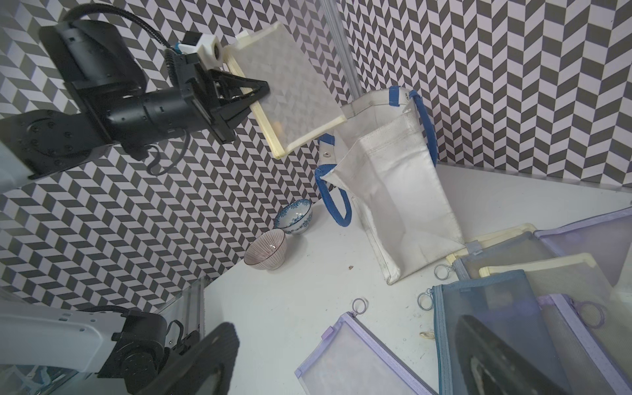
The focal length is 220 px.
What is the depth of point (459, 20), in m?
0.415
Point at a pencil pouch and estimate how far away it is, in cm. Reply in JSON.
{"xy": [290, 81], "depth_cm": 32.4}
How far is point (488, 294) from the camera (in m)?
0.287
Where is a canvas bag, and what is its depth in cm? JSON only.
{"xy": [392, 191], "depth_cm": 32.5}
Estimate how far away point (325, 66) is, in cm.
67.6
